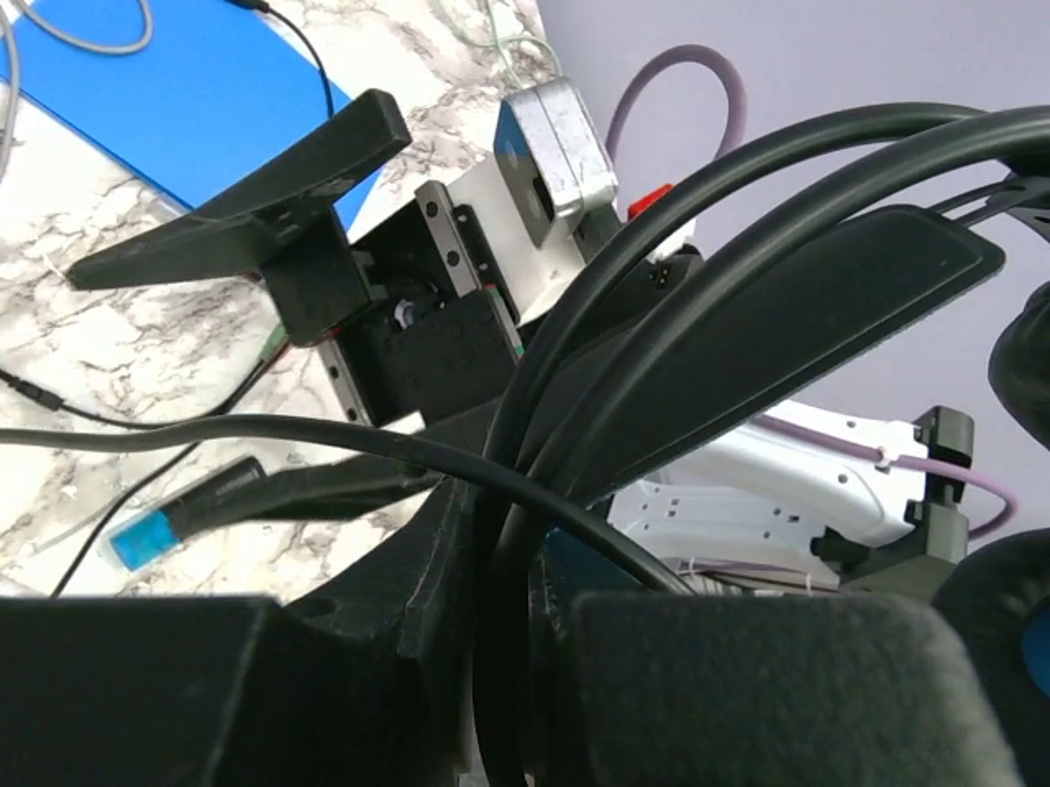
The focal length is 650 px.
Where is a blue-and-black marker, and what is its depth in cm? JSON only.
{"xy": [161, 528], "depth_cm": 41.9}
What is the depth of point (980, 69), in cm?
55.2
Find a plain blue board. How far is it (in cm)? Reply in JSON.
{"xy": [194, 110], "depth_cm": 44.2}
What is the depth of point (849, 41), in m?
0.601
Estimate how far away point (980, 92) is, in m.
0.557
